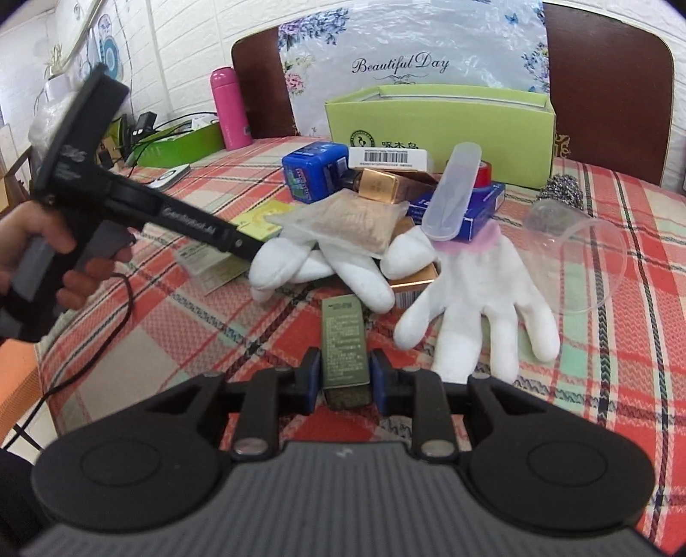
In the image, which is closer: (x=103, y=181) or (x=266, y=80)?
(x=103, y=181)

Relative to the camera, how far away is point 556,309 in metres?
0.177

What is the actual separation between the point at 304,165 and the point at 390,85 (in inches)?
10.77

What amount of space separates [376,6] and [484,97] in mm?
232

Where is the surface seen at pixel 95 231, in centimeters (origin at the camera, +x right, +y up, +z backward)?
(-16.5, 3.0, -16.3)

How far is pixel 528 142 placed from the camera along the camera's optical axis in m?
0.267

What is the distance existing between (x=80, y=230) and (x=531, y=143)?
39.3cm

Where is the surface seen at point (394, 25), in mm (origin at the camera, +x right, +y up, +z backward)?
(81, 402, -385)

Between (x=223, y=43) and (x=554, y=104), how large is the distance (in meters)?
0.724

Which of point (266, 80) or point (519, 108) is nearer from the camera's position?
point (519, 108)

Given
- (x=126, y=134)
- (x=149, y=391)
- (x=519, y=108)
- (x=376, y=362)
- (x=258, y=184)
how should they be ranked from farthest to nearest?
(x=126, y=134)
(x=258, y=184)
(x=519, y=108)
(x=149, y=391)
(x=376, y=362)

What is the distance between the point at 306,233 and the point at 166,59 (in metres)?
0.966

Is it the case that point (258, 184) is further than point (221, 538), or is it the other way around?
point (258, 184)

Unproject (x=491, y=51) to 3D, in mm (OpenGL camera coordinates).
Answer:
(216, 329, -339)

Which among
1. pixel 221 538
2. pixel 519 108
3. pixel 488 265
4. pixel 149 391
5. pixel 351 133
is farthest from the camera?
pixel 351 133

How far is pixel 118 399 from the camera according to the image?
0.545 ft

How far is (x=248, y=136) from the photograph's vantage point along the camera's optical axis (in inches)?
25.59

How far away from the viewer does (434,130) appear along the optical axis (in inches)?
12.53

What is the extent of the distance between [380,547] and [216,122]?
2.551 ft

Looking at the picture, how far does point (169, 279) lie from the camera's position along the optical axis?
0.268 metres

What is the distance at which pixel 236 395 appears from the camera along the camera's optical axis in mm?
86

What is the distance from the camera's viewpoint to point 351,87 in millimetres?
496

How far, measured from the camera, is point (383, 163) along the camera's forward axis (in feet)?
0.814
